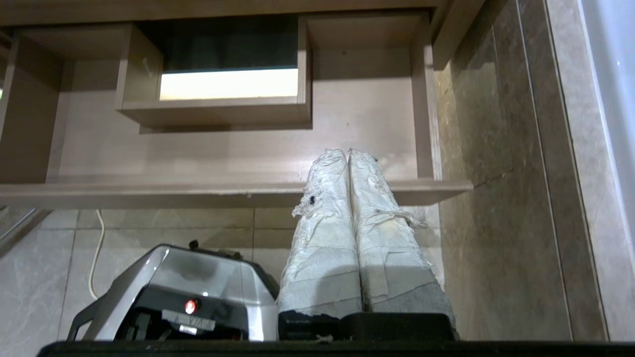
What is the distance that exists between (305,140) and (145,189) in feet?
1.176

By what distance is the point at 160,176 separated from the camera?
0.759m

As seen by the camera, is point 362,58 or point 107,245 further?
point 107,245

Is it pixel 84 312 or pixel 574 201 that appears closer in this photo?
pixel 574 201

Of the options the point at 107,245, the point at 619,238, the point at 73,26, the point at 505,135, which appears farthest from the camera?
the point at 107,245

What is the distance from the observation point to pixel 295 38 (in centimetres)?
85.2

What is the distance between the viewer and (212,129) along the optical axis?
0.770 metres

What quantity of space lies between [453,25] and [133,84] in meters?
0.714

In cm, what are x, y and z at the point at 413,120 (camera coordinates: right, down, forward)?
(22.2, -14.3, 74.8)

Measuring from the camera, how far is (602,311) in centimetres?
37.0

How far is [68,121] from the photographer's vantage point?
31.31 inches

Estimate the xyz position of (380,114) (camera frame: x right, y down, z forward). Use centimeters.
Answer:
(14.5, -15.9, 75.8)

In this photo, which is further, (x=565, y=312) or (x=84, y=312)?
(x=84, y=312)

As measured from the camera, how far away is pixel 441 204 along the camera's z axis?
933 mm

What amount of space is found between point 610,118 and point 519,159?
135 millimetres

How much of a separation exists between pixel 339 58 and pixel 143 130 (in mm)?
518

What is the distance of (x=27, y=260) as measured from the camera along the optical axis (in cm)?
98.1

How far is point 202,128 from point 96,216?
0.555 metres

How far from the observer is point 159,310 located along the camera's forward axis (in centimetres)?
71.2

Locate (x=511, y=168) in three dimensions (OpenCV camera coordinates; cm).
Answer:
(33.2, -2.2, 54.7)

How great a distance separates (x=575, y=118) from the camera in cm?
41.0

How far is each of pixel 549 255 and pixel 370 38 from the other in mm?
575

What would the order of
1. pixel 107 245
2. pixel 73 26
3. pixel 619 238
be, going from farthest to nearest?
pixel 107 245 → pixel 73 26 → pixel 619 238
